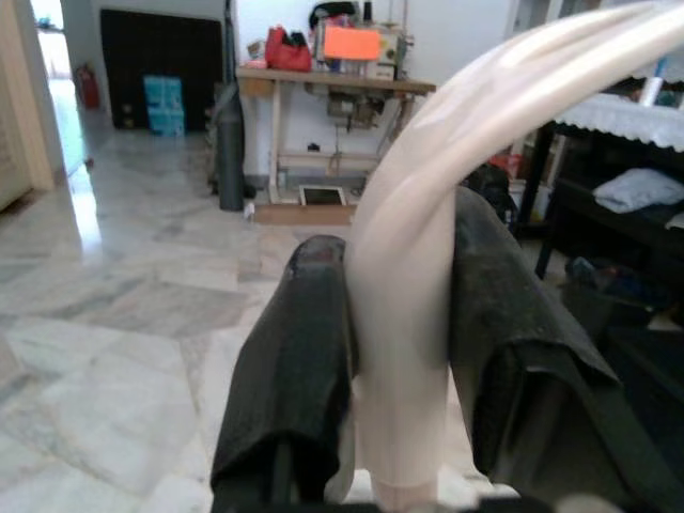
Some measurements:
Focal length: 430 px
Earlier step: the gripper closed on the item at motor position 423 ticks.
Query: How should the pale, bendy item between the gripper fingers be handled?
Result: Hold it firmly but gently, and keep its loose curved end from snagging on anything.
Query: How far apart are the spot at x=388, y=221 and the spot located at x=426, y=267 in real space, point to point? No need to be exact.
Result: 0.01 metres
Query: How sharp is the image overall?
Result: It is rather soft and grainy, with noticeable blur throughout.
Query: The spot located at x=426, y=267 further away than the spot at x=171, y=375? Reply YES or NO.
Result: NO
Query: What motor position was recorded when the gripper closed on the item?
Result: 423 ticks
Query: What's the range from the camera to the spot at x=196, y=413? No need to be exact.
Result: 1.04 metres
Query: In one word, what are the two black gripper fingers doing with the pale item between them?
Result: Gripping
